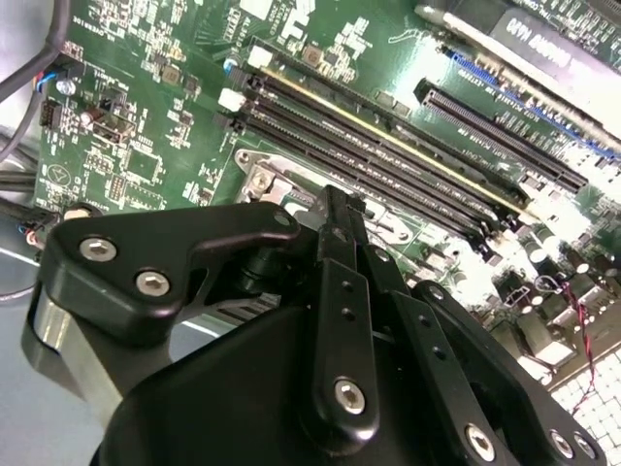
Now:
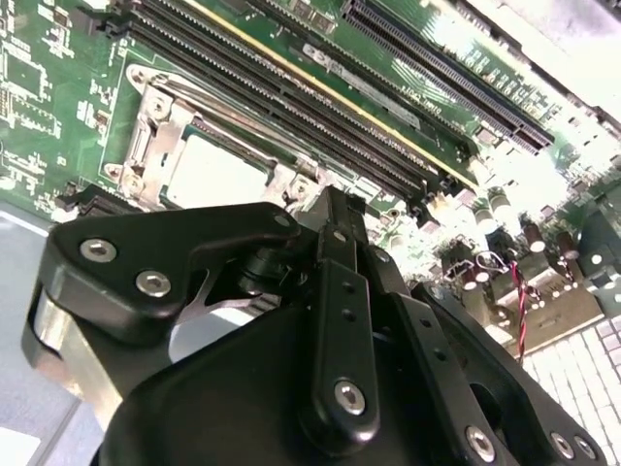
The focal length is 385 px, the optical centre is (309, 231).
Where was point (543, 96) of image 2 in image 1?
[573, 148]
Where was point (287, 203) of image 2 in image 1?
hidden
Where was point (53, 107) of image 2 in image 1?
[163, 188]
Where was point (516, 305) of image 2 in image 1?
[569, 322]
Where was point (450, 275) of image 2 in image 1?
[509, 302]
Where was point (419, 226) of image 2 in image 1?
[486, 261]
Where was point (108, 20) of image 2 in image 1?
[237, 119]
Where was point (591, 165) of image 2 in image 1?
[614, 197]
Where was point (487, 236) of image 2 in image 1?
[536, 264]
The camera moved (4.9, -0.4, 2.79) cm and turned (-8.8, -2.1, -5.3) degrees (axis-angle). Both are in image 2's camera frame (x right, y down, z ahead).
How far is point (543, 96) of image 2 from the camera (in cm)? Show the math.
Match in image 1: (573, 148)
Lens distortion: small
With the camera's turn undone = (573, 148) rotated by (8.8, 2.1, 5.3) degrees = (616, 108)
Disparity in x = 616 - 543 = 73 px
Pixels from centre = 616 - 309 = 307 px
Depth = (focal length * move right - pixels from centre * move ahead) / disparity = (385 * 4.9 - 307 * 2.79) / 73 = (1886.5 - 856.53) / 73 = 1029.97 / 73 = 14.1 cm
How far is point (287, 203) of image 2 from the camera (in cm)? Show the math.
Match in image 1: hidden, so can't triangulate
Depth by eye ~ 18.0 cm
